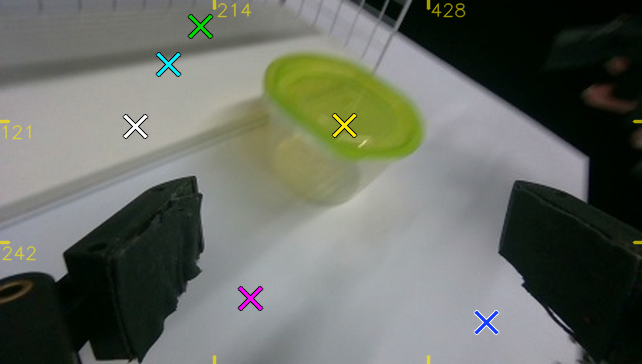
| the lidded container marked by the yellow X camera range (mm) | 215 |
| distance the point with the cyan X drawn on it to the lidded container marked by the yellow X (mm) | 142 |
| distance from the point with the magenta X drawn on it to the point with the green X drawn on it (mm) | 254 |
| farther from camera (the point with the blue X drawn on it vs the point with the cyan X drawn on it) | point with the cyan X drawn on it |
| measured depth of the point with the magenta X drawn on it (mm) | 162 |
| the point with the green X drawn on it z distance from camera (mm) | 300 |
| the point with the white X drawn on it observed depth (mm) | 193 |
